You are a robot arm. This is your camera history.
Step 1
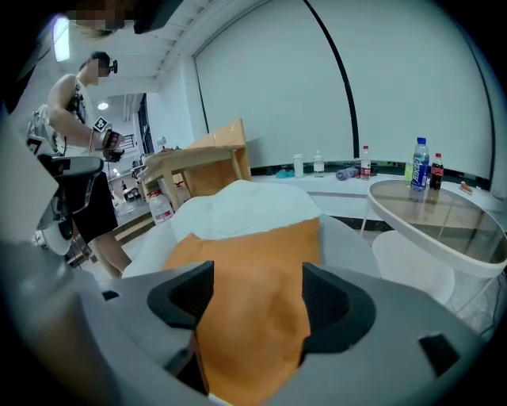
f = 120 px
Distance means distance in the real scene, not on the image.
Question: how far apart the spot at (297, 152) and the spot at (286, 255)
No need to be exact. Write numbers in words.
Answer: one hundred four centimetres

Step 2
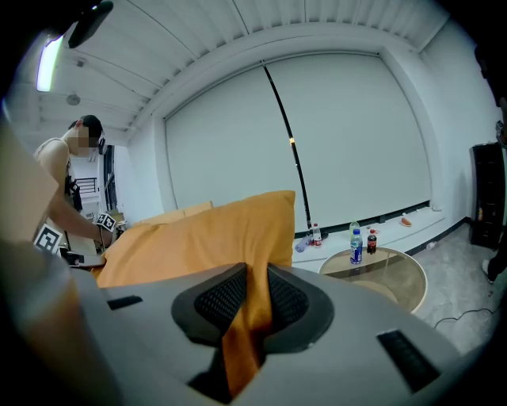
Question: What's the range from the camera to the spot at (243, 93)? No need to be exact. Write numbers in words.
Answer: one hundred eleven centimetres

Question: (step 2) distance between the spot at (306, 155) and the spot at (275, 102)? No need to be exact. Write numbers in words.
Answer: sixty-seven centimetres

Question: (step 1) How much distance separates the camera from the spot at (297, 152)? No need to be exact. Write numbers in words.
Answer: one hundred two centimetres

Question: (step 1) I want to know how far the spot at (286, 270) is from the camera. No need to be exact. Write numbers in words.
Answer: eighteen centimetres

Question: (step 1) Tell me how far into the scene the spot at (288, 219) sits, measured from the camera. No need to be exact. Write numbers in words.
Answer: thirty-six centimetres

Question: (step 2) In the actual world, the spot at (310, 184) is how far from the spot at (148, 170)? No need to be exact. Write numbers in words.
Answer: two hundred twenty-three centimetres

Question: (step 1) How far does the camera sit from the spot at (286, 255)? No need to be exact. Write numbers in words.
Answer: twenty centimetres

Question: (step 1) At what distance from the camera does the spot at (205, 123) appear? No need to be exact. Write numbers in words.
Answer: one hundred forty-eight centimetres

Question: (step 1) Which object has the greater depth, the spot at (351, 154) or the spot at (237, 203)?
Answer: the spot at (351, 154)

